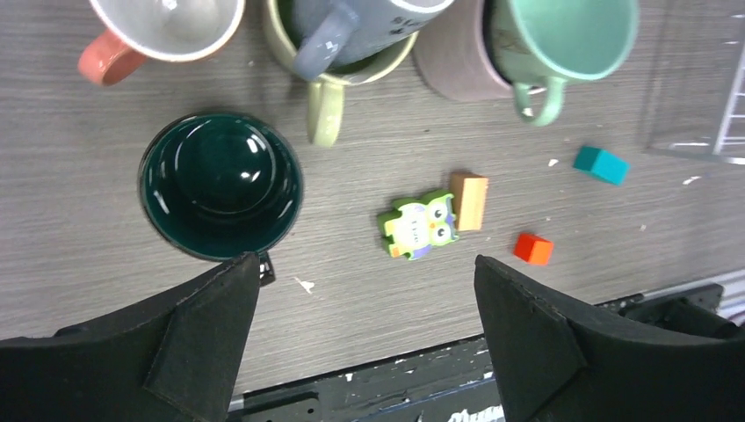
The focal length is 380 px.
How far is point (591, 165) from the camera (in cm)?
38.7
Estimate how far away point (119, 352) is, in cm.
6.7
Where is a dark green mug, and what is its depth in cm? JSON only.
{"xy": [220, 175], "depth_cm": 28.7}
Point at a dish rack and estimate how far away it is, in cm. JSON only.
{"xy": [694, 105], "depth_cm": 44.4}
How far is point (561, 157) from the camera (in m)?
0.399
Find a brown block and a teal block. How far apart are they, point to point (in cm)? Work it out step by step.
Brown block: pixel (469, 185), depth: about 34.1 cm
Teal block: pixel (596, 162), depth: about 38.4 cm
Difference across the image: about 14.3 cm
Depth difference = 38.4 - 34.1 = 4.3 cm
Straight-line distance = sqrt(difference across the image^2 + depth difference^2) = sqrt(14.3^2 + 4.3^2) = 14.9 cm
